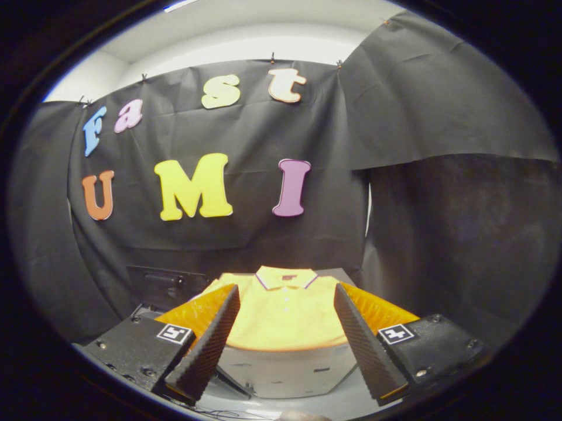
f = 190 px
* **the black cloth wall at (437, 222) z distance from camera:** 43 centimetres
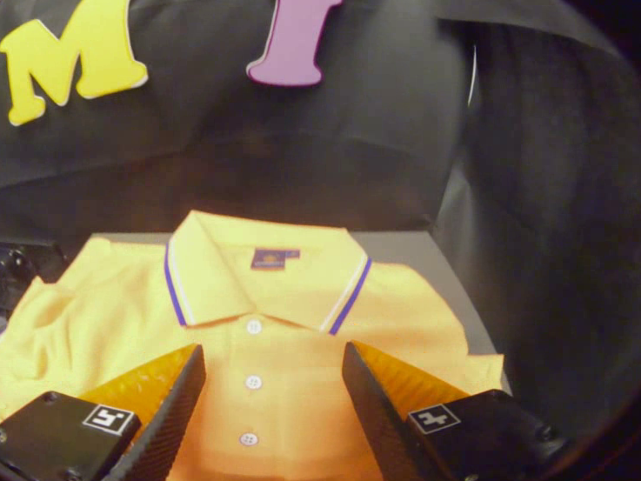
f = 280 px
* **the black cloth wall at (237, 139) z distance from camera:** 51 centimetres
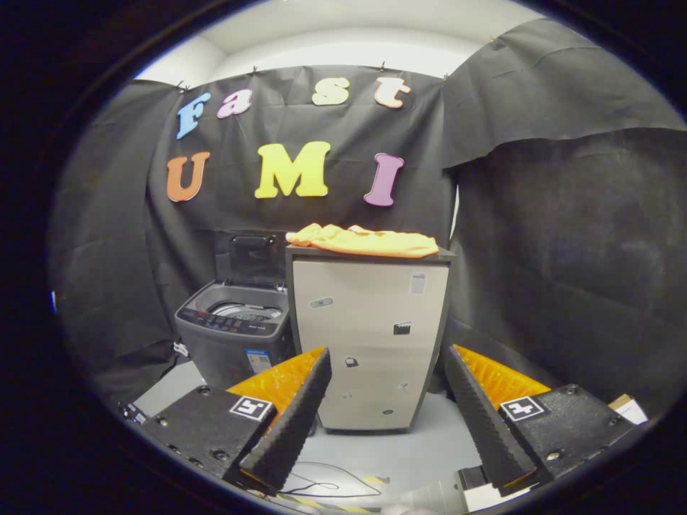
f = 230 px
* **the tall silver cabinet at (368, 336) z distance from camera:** 53 centimetres
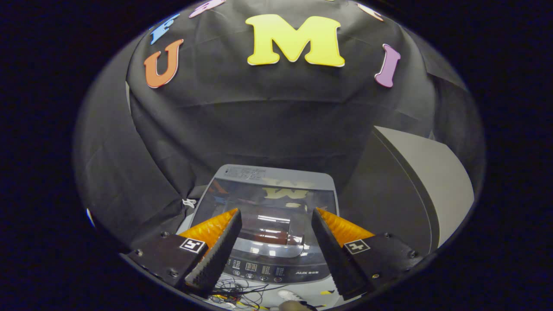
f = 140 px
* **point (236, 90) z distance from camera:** 48 centimetres
